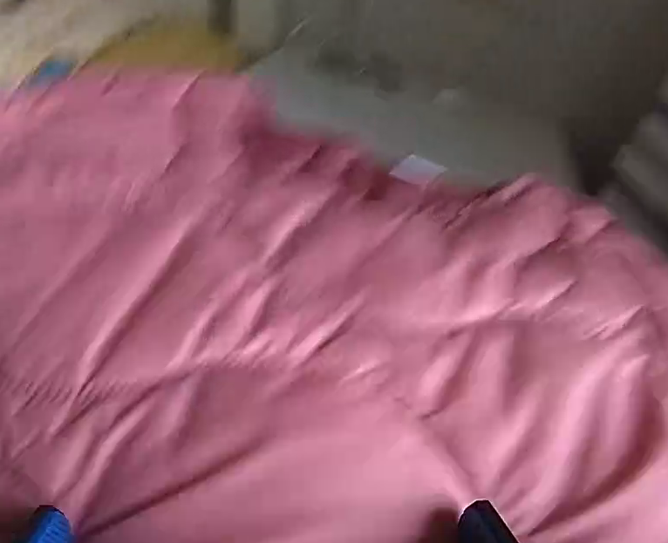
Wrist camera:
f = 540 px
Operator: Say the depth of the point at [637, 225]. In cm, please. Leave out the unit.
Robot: 68.8
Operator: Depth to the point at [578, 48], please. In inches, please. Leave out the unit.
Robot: 33.2
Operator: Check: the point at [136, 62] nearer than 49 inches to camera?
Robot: Yes
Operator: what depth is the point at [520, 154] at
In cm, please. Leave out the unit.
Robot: 77.9
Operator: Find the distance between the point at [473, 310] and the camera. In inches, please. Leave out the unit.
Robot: 5.7
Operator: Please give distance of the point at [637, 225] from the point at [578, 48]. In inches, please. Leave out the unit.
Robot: 14.3
